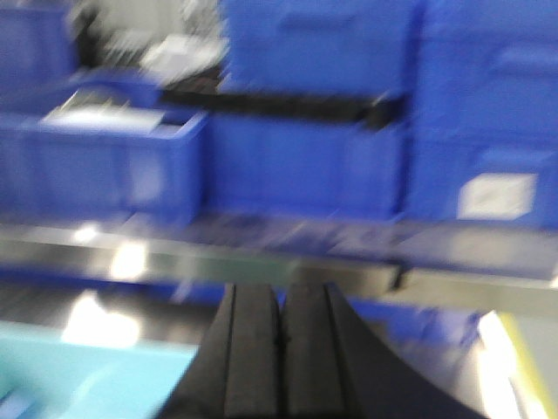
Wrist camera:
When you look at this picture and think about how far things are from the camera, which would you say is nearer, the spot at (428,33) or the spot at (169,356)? The spot at (169,356).
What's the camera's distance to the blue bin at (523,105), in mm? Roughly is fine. About 635 mm.
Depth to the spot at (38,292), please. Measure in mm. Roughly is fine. About 649 mm.
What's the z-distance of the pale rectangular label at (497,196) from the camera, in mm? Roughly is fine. About 704 mm.
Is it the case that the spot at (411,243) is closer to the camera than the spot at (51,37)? Yes.
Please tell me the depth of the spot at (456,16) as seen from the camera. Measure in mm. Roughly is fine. About 596 mm.
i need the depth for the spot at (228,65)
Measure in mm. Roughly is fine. About 692 mm.
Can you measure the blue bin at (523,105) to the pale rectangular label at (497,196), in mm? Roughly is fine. About 152 mm.
